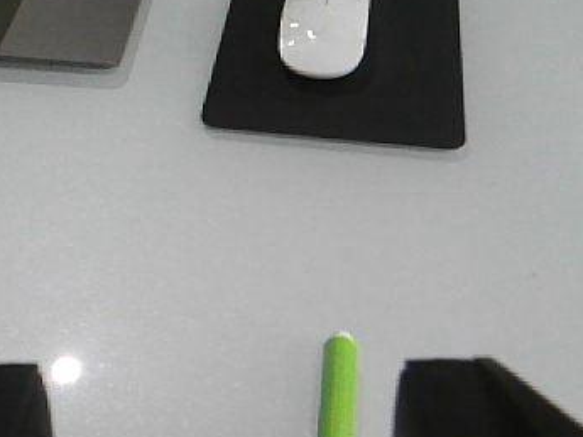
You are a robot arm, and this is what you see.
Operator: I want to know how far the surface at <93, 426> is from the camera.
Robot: 15.0 inches, roughly.
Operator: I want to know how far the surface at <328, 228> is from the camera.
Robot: 18.4 inches, roughly.
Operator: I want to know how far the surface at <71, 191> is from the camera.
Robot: 18.7 inches, roughly.
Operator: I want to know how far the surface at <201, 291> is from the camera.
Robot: 17.1 inches, roughly.
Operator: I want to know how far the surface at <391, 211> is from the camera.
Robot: 18.8 inches, roughly.
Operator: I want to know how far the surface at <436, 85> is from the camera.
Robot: 21.7 inches, roughly.
